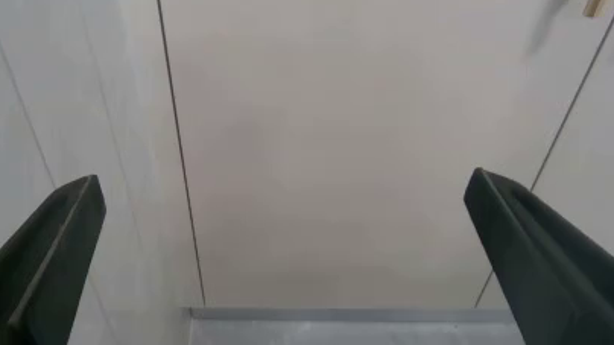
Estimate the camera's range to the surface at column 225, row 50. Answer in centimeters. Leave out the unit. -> 54.0
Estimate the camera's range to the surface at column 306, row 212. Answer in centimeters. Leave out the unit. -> 70.9
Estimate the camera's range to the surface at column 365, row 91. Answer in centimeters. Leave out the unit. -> 59.3
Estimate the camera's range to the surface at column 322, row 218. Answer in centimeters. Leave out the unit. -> 71.9
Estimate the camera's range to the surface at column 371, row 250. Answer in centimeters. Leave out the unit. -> 77.0
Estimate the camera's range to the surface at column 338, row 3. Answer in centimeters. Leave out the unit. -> 52.7
